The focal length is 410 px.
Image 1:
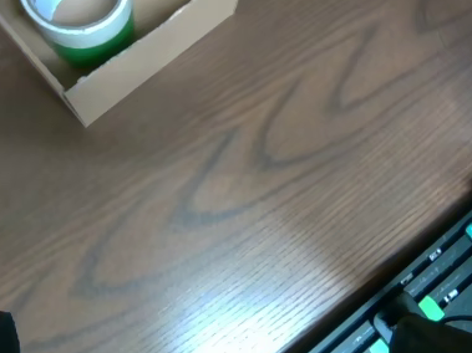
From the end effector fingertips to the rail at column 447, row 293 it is 38 cm.
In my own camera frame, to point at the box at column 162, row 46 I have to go up.
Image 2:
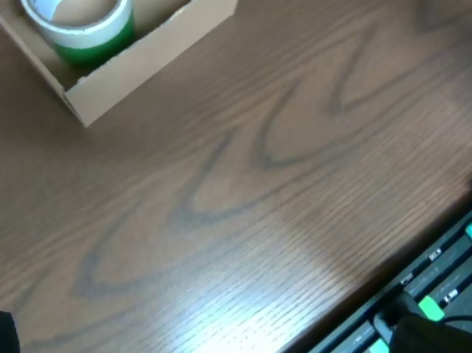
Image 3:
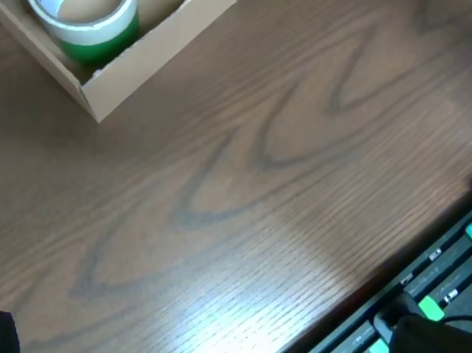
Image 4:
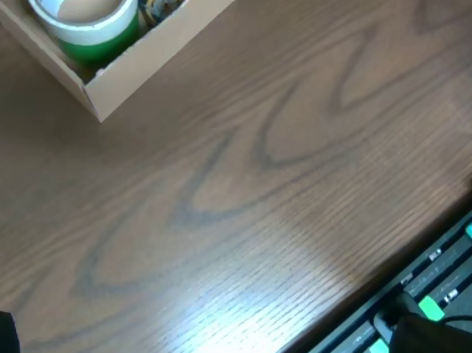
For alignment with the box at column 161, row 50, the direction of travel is left.
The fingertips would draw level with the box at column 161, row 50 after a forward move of 31 cm.
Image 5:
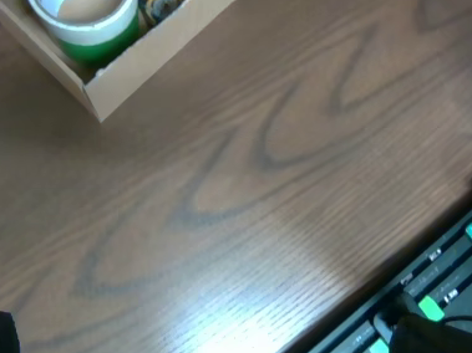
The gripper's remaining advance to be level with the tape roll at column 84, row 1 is 37 cm.
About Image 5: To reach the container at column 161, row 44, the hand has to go left.
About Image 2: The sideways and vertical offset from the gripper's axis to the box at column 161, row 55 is 4 cm left and 2 cm up.
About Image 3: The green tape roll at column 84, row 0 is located 40 cm from the end effector's fingertips.
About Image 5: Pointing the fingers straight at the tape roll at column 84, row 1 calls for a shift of 12 cm left and 7 cm up.
